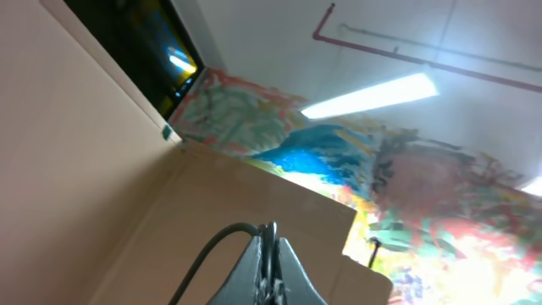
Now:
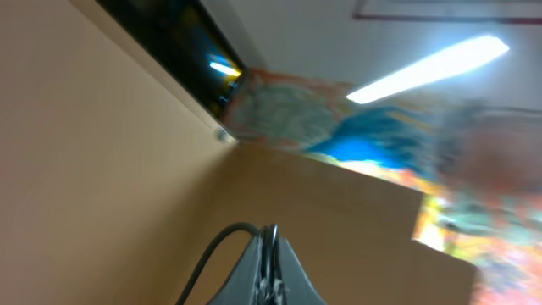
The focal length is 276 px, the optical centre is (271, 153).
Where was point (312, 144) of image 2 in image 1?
[260, 152]
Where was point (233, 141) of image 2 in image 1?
[179, 140]
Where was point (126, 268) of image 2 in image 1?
[36, 267]
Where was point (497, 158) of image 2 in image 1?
[421, 183]
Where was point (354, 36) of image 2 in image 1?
[312, 54]
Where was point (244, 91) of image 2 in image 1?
[199, 89]
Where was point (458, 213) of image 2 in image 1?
[384, 229]
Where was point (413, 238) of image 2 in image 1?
[343, 252]
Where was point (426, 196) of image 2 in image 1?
[359, 212]
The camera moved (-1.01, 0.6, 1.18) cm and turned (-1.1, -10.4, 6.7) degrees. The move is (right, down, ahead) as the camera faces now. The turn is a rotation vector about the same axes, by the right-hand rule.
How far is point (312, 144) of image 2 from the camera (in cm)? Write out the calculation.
In image 1: (260, 152)
Lens distortion: small
Corrected for the turn = (260, 152) rotated by (1.1, 10.4, -6.7) degrees = (310, 145)
Parallax in x = 310 − 312 = -2 px, too small to triangulate
Depth ≈ 301.7 cm
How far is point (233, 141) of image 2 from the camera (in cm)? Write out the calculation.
In image 1: (179, 140)
Lens distortion: small
Corrected for the turn = (179, 140) rotated by (1.1, 10.4, -6.7) degrees = (231, 143)
Parallax in x = 231 − 233 = -2 px, too small to triangulate
Depth ≈ 106.8 cm
